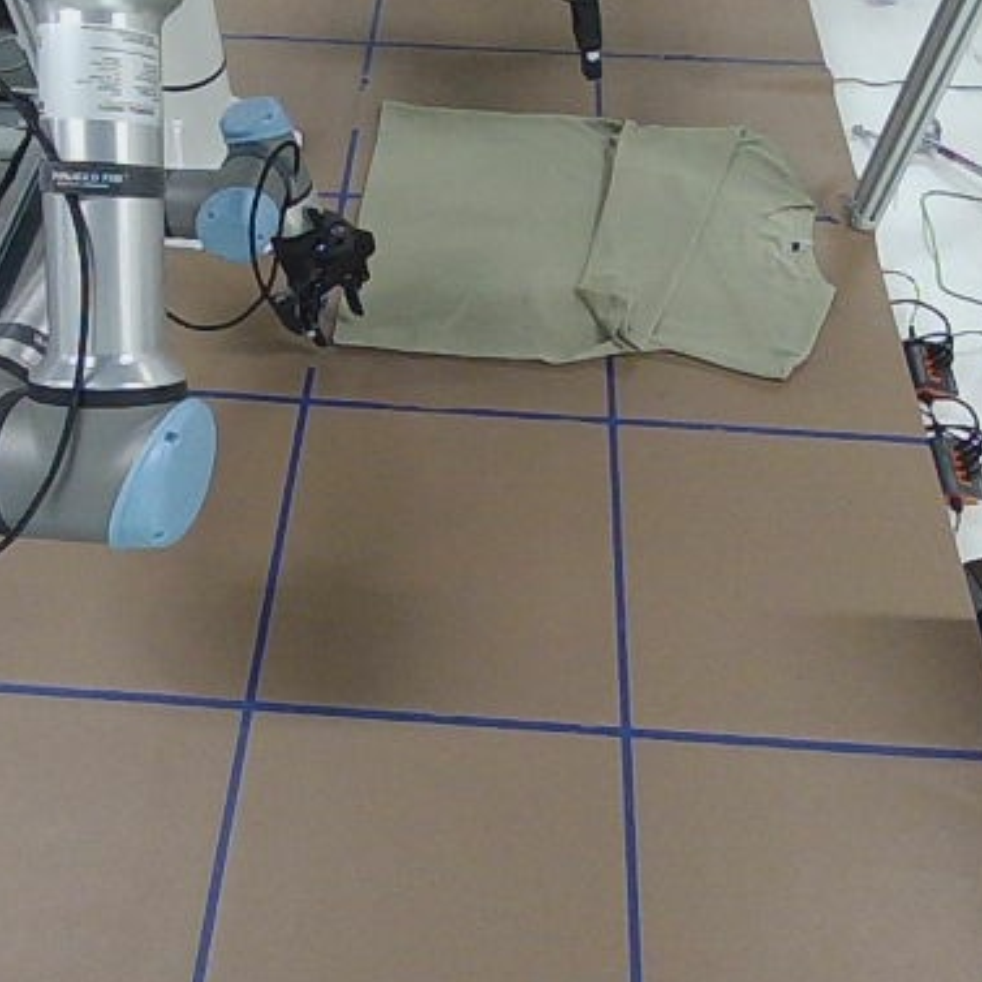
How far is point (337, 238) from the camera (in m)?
1.123
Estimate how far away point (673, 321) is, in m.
1.322
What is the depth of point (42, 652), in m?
1.055
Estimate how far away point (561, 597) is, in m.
1.092
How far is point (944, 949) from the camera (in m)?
0.890
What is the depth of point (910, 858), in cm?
93.6
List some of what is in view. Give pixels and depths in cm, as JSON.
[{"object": "aluminium frame post", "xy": [866, 196], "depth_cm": 138.4}]
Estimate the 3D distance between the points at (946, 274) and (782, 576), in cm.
72.2
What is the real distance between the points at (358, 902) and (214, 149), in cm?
98.7
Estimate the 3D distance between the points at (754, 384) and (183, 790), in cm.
85.4
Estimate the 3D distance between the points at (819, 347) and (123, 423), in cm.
97.6
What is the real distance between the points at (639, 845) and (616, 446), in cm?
47.4
